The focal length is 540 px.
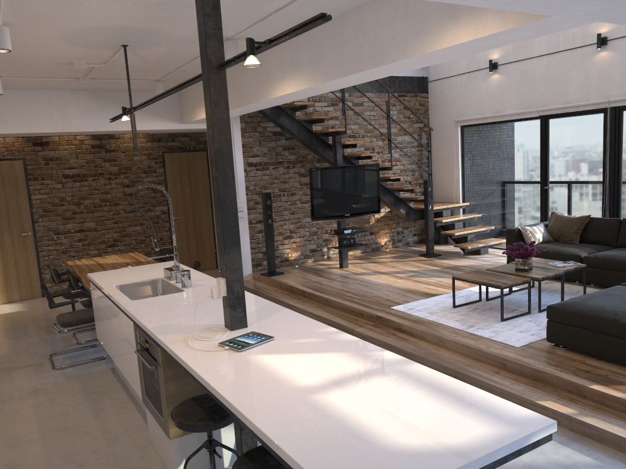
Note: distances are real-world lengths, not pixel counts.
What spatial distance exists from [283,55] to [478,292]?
10.4 feet

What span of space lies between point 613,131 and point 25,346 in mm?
7528

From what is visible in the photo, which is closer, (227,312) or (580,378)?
(227,312)

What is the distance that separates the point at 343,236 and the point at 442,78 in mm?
3497

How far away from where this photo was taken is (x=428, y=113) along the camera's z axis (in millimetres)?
9686

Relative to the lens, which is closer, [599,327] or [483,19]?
[483,19]

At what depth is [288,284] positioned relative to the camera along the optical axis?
7225 millimetres

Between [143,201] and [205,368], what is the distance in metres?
7.02

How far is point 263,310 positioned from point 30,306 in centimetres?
583

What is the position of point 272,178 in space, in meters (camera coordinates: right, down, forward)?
(-0.61, -0.97, 8.22)

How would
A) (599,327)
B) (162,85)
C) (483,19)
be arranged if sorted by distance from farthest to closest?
(162,85), (599,327), (483,19)

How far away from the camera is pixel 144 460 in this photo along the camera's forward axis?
3.44m

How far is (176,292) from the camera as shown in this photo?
14.1 feet

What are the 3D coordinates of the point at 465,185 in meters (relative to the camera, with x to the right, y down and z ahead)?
(2.61, -0.98, 9.26)

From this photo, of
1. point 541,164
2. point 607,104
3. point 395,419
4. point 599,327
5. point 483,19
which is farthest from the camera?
point 541,164

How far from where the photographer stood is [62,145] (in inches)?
326

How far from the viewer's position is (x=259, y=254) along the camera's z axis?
8224 millimetres

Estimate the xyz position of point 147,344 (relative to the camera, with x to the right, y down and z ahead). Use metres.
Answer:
(-1.00, 0.62, 3.29)

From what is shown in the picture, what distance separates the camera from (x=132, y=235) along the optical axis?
8.95m

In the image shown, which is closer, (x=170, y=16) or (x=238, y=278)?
(x=238, y=278)

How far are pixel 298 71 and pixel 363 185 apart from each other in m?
3.45

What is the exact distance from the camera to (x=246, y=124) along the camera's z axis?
311 inches

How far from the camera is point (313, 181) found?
748 centimetres
